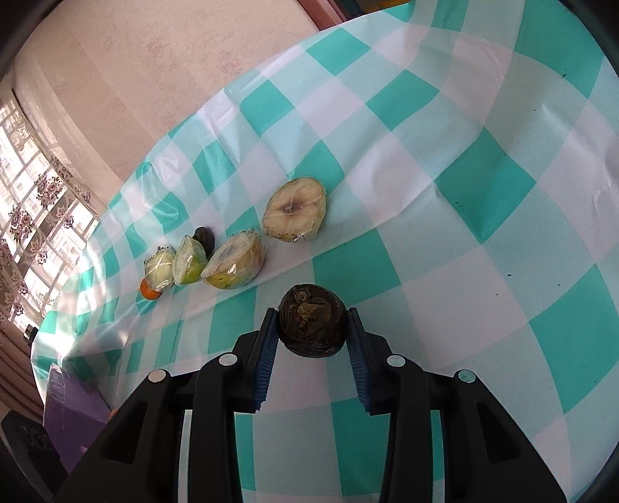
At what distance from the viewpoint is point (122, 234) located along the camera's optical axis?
35.0cm

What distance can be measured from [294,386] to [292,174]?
0.665 ft

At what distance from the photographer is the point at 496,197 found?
99 millimetres

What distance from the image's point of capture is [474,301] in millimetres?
103

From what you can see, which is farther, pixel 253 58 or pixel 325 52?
pixel 253 58

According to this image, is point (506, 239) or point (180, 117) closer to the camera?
point (506, 239)

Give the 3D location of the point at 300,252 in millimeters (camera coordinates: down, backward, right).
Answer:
(1, -203, -8)

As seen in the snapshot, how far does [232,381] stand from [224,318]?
14.4cm

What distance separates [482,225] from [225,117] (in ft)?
0.98

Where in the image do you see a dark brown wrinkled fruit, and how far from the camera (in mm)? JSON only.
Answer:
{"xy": [312, 325], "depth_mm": 106}

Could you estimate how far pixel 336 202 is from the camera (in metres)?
0.20

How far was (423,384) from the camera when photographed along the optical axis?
0.200 feet

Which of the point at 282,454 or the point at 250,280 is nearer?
the point at 282,454

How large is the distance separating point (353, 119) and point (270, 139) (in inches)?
3.84

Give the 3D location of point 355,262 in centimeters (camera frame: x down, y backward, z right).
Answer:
(0.8, -16.5, 3.2)

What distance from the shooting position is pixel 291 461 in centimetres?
9.4

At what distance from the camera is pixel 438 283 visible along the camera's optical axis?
0.399ft

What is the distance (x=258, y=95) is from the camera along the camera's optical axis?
0.23 m
